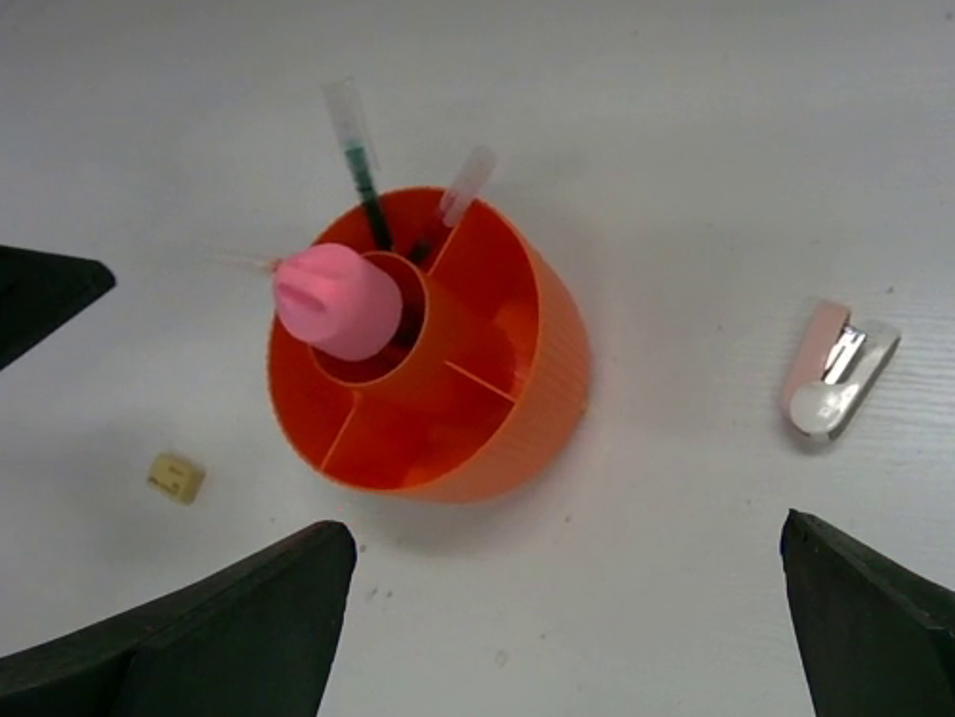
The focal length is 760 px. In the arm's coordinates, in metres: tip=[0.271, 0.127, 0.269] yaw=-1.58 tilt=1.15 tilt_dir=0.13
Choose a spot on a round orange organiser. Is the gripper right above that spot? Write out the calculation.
Round orange organiser: pixel (455, 419)
Where the gripper would land: (736, 589)
Offset right in the image ~ -0.130 m
Offset up in the image ~ 0.087 m
Image right, in the arm's axes = (cos(yaw), sin(yaw)) = (cos(-1.58), sin(-1.58)) = (-0.009, -1.000)
Image up, in the arm's axes = (-sin(yaw), cos(yaw)) = (1.000, -0.009)
Move = offset right * image right + offset up * image up = -0.130 * (-0.009, -1.000) + 0.087 * (1.000, -0.009) = (0.088, 0.129) m
New position = tip + move = (0.271, 0.127) + (0.088, 0.129) = (0.359, 0.256) m
Distance to move = sqrt(0.088**2 + 0.129**2) = 0.156 m
Lined up (within 0.02 m)? 0.156 >= 0.02, so no
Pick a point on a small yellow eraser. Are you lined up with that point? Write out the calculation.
Small yellow eraser: pixel (174, 473)
Where the gripper would land: (736, 589)
Offset right in the image ~ -0.351 m
Offset up in the image ~ 0.082 m
Image right, in the arm's axes = (cos(yaw), sin(yaw)) = (cos(-1.58), sin(-1.58)) = (-0.009, -1.000)
Image up, in the arm's axes = (-sin(yaw), cos(yaw)) = (1.000, -0.009)
Move = offset right * image right + offset up * image up = -0.351 * (-0.009, -1.000) + 0.082 * (1.000, -0.009) = (0.085, 0.350) m
New position = tip + move = (0.271, 0.127) + (0.085, 0.350) = (0.356, 0.477) m
Distance to move = sqrt(0.085**2 + 0.350**2) = 0.360 m
Lined up (within 0.02 m)? 0.360 >= 0.02, so no
